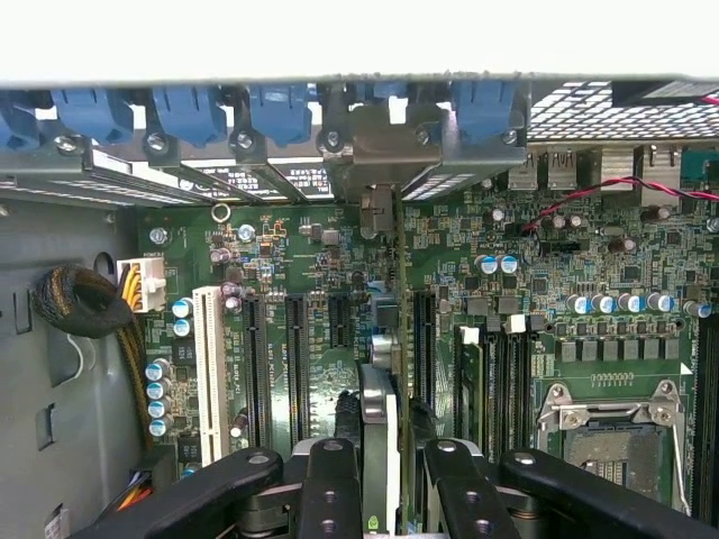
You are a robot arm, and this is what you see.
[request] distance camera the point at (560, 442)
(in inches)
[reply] About 8.7 inches.
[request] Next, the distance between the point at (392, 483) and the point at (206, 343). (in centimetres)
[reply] 11.5 centimetres
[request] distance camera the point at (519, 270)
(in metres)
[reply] Roughly 0.215 metres from the viewpoint.
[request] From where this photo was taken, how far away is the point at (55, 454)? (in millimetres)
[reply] Around 160 millimetres.
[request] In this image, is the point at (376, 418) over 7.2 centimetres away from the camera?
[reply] Yes.
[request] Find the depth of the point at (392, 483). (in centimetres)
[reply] Roughly 12.8 centimetres from the viewpoint.
